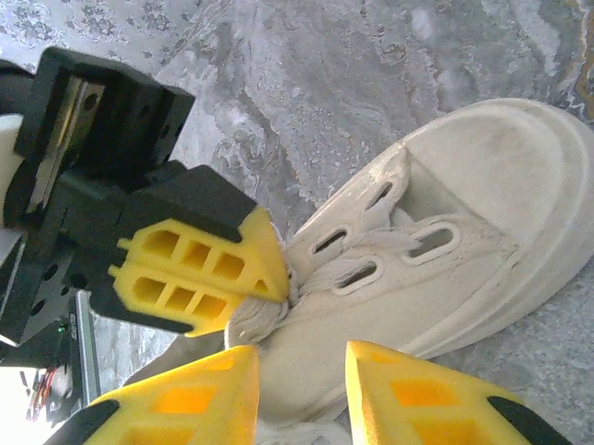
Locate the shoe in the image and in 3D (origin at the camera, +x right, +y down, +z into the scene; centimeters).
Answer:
[445, 251], at (5.4, 1.0, 13.2)

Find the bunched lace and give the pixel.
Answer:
(255, 316)

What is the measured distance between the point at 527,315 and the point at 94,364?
0.433m

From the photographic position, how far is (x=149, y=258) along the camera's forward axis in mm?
123

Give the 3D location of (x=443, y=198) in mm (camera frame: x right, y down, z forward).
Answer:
(57, -9, 142)

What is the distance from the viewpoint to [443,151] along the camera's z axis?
15.0cm

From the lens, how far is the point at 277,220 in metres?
0.280

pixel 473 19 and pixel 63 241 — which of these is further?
pixel 473 19

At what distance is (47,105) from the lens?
0.105 metres

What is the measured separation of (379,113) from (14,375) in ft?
2.149

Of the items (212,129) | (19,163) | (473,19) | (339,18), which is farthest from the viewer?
(212,129)

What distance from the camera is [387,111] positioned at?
242mm

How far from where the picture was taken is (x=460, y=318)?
0.134 meters

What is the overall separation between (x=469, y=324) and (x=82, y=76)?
15.6 centimetres

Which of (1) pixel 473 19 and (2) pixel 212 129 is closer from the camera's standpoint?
(1) pixel 473 19

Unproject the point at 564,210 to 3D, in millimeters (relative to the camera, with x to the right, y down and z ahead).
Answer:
(87, -4, 116)

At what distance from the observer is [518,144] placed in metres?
0.130

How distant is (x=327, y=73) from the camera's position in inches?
11.74

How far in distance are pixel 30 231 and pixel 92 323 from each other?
39.0 centimetres
